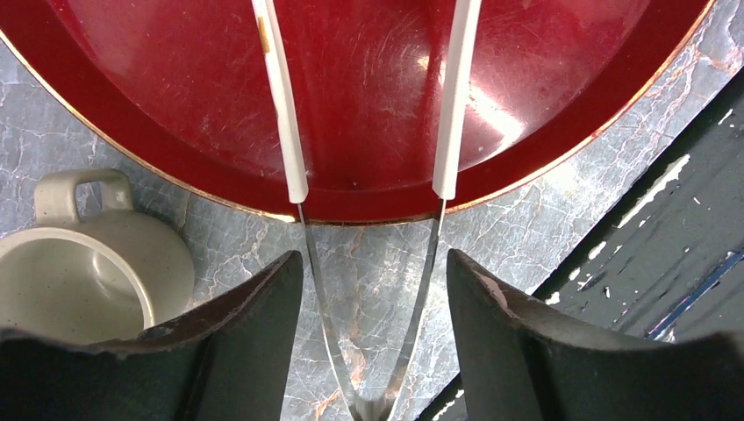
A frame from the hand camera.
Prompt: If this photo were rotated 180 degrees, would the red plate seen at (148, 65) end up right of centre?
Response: Yes.

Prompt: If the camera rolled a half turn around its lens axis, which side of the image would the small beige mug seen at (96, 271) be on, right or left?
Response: Right.

